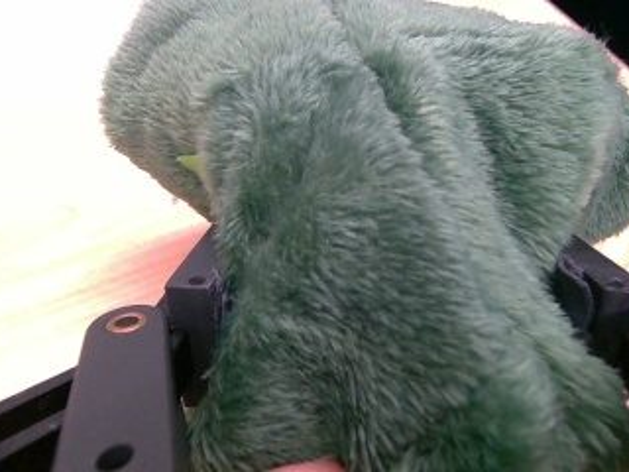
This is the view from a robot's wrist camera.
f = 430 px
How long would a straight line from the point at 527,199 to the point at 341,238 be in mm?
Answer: 35
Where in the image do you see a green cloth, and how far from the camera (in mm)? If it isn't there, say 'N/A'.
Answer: 396,256, 66 millimetres
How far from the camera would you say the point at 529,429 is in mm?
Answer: 57
